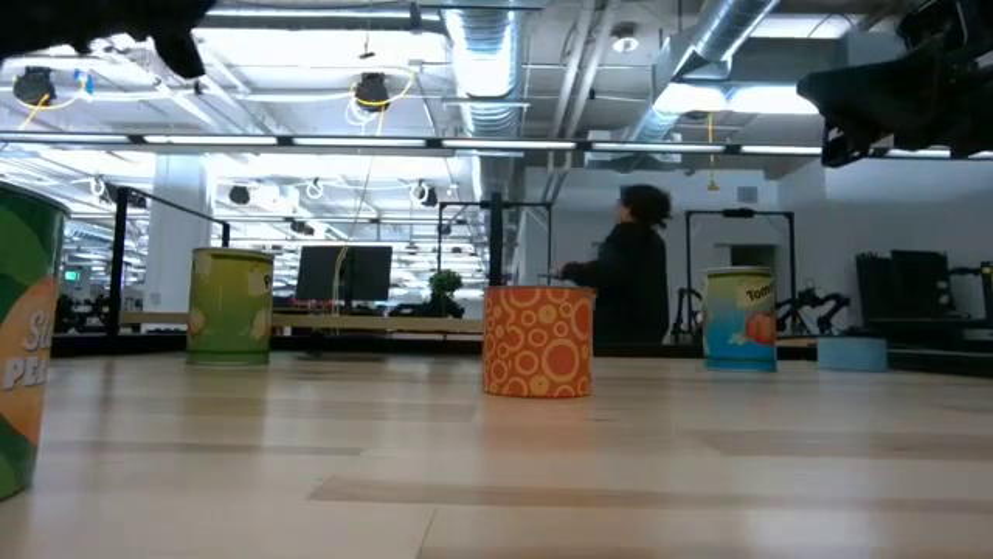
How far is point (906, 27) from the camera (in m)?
0.395
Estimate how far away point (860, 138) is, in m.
0.389
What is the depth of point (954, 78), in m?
0.329
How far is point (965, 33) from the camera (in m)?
0.353
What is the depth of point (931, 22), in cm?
37.5
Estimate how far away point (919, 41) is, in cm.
38.8
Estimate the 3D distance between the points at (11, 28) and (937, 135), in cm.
67.1
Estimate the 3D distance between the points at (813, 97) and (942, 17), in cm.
10.5
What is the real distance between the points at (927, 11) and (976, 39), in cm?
4.4
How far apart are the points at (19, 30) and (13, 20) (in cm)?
0.7
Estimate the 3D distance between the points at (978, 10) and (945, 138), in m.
0.086
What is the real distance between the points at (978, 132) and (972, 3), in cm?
8.9
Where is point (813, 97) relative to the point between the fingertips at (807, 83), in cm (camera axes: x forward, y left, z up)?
0.5, -0.8, -0.8
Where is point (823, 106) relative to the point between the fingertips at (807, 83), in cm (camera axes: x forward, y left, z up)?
0.6, -1.5, -1.5
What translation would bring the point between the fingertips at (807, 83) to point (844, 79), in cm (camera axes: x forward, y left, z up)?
-1.4, -1.7, -0.3
